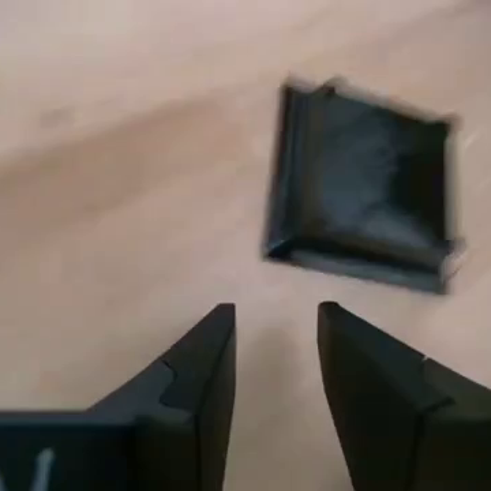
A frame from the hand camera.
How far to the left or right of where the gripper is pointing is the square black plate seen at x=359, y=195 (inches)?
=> right by 1.0 inches
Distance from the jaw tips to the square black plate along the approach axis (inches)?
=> 1.4 inches
